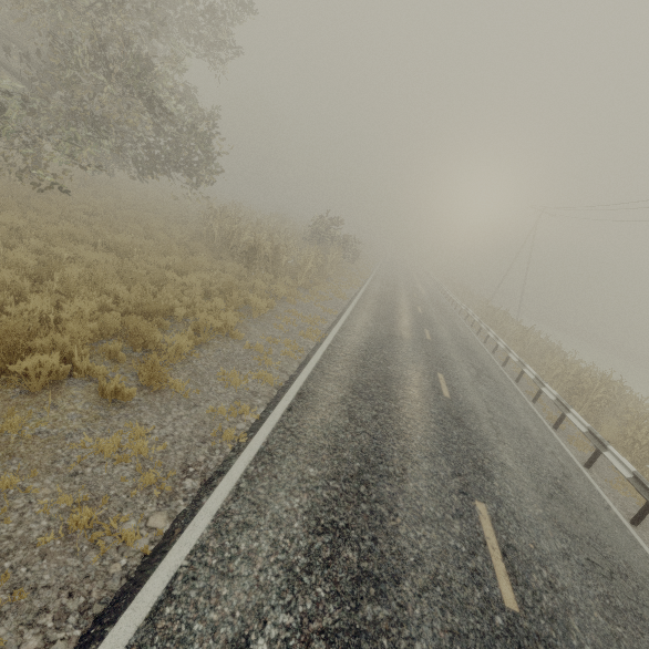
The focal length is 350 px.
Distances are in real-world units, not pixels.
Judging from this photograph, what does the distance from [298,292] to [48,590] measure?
492 inches

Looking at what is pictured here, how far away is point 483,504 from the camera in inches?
222

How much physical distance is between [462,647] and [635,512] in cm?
755

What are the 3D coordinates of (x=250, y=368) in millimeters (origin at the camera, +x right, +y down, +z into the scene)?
(-1585, 951, 7607)

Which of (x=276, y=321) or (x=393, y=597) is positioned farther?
(x=276, y=321)

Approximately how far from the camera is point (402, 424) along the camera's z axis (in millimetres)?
7178

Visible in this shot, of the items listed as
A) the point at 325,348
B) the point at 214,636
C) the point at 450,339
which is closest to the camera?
the point at 214,636

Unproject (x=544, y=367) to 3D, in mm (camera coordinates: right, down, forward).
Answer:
(10826, 2121, 17360)

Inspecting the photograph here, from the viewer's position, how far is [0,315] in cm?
609

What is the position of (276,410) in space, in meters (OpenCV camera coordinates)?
(-0.85, 1.52, 6.20)

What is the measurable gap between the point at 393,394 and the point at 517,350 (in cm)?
1518

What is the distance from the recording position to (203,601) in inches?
119

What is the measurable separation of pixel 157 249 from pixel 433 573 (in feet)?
40.1

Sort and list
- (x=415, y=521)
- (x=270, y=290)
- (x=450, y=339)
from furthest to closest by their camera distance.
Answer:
(x=450, y=339), (x=270, y=290), (x=415, y=521)

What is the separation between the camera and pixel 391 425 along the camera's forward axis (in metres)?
6.98

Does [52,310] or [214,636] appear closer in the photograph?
[214,636]

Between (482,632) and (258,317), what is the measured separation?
8.70m

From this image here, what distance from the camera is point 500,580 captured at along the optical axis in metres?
4.30

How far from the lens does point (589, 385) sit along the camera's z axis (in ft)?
42.7

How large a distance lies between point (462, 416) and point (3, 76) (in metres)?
18.1

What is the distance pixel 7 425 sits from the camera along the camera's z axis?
410 cm

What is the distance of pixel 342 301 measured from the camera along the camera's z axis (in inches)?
665

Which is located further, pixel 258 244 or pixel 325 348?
pixel 258 244
